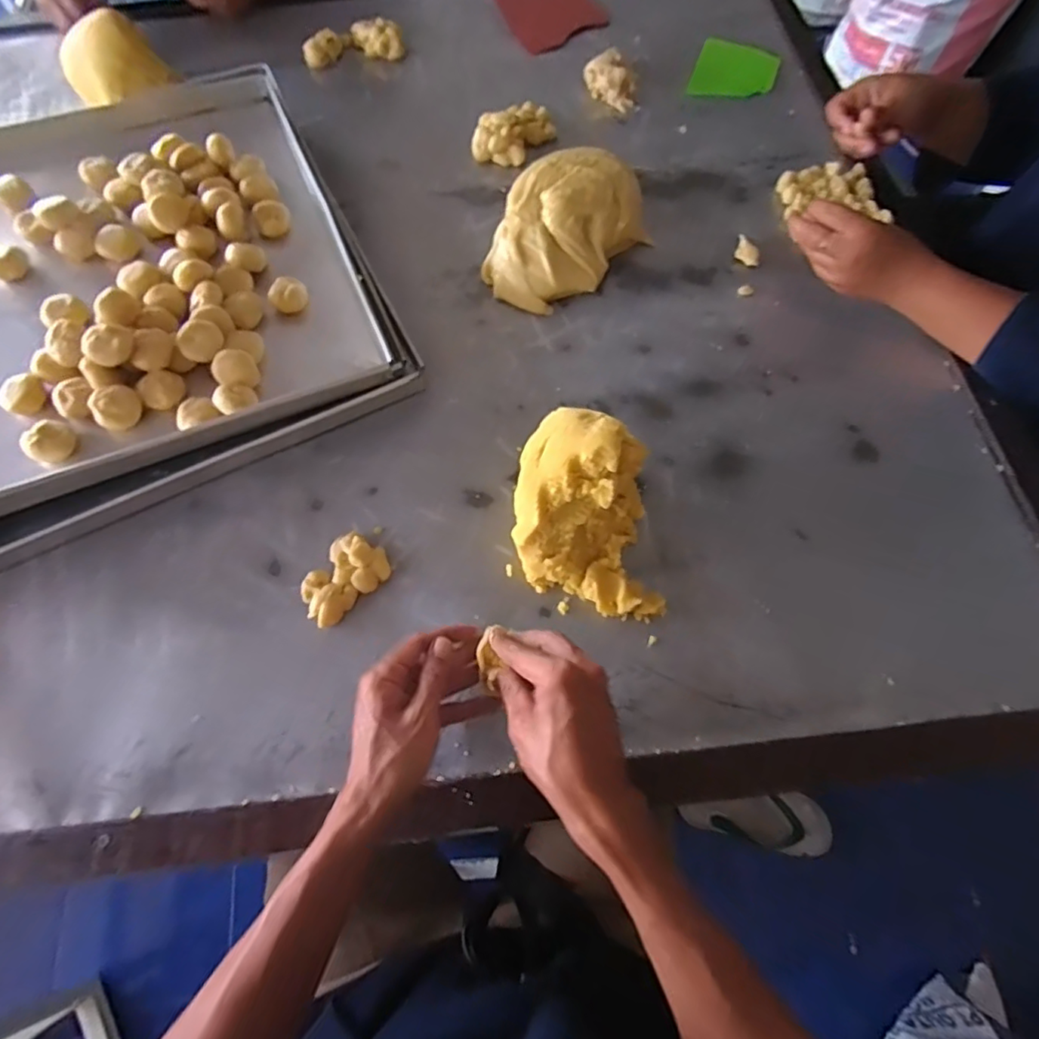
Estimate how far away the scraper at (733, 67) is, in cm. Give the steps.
Opposite edges: (693, 68), (779, 67)
Real span ~ 11.7 cm
Span in the image = sqrt((779 - 693)**2 + (68 - 67)**2) = 86 px
Focal length ~ 600 px
Distance = focal length * real span / span in the image = 600 * 11.7 / 86 = 81.6 cm
